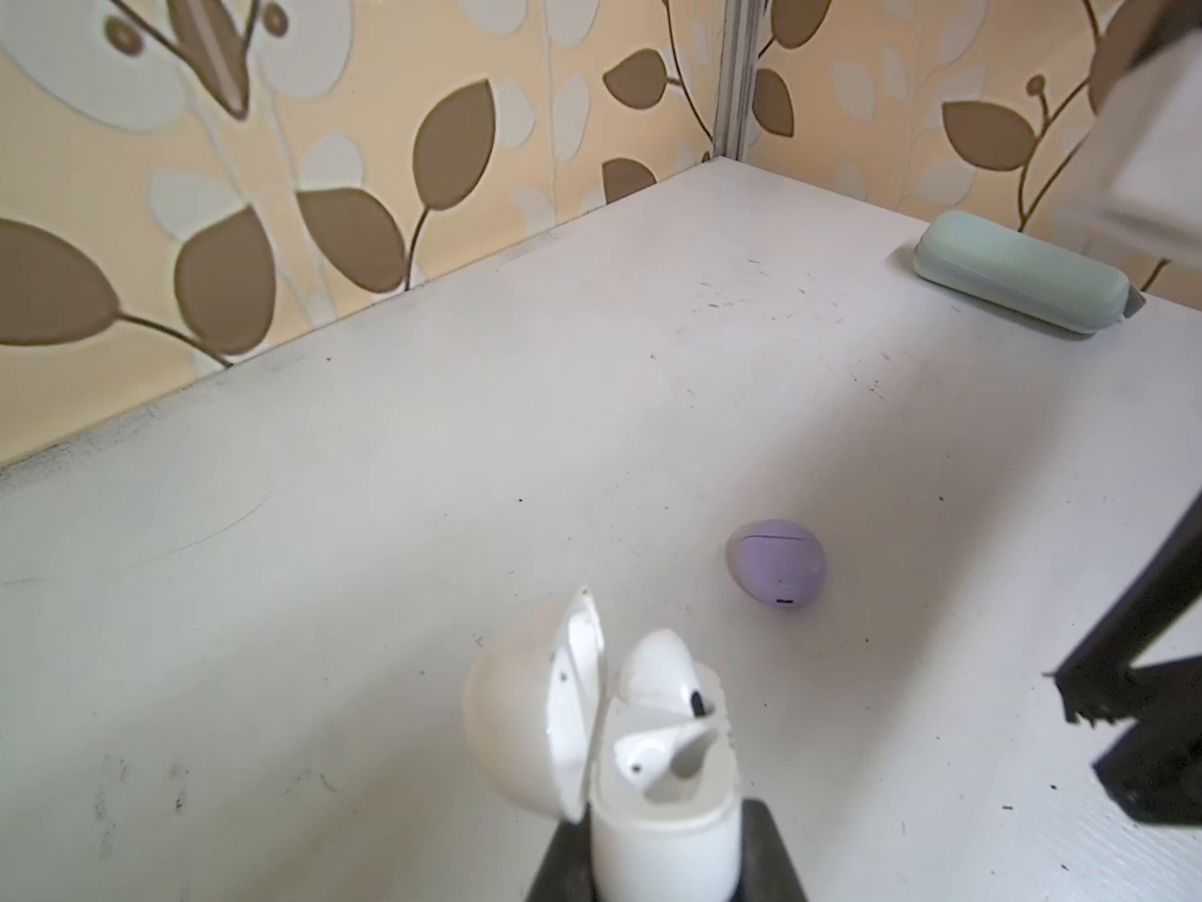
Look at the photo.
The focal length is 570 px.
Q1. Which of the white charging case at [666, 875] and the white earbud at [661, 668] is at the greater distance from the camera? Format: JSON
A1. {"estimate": "white earbud"}

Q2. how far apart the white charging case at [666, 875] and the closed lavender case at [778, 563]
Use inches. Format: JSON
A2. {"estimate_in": 9.5}

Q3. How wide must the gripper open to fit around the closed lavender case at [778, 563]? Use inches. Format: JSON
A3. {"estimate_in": 2.1}

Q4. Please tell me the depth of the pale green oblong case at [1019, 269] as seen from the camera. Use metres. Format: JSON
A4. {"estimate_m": 0.506}

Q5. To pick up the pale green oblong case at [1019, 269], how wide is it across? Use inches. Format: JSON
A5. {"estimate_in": 2.5}

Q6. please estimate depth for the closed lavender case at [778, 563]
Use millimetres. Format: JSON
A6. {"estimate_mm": 302}

